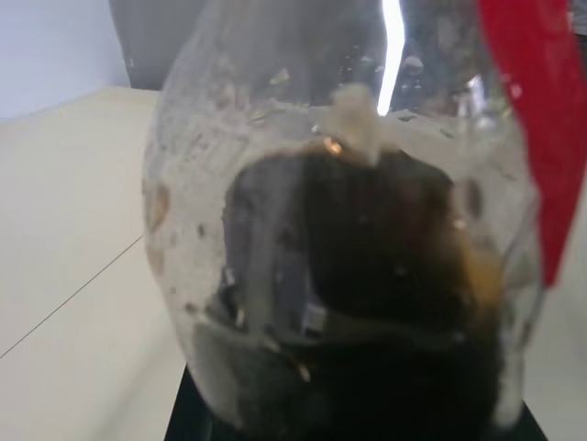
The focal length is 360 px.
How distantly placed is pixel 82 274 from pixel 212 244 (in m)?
0.15

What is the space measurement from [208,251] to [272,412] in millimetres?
96

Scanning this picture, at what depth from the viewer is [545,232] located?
0.529 ft

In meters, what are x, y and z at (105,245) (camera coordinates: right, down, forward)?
(-0.143, 0.018, 0.276)

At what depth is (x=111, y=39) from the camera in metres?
0.66

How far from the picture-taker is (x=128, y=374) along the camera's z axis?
186 mm

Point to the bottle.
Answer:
[349,230]

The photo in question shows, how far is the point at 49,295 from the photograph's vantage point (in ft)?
0.77

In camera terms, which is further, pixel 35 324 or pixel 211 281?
pixel 35 324

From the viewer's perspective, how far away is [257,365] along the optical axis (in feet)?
0.23

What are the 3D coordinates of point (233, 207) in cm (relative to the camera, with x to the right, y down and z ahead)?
(-2.5, -0.6, 15.3)

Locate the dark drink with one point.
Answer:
[385, 302]

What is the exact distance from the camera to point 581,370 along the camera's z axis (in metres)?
0.18

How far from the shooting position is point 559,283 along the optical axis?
0.23 meters

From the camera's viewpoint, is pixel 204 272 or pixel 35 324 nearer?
pixel 204 272

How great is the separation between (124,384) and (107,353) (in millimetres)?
25

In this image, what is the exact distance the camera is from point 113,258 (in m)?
0.26

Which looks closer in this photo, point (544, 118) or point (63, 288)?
point (544, 118)
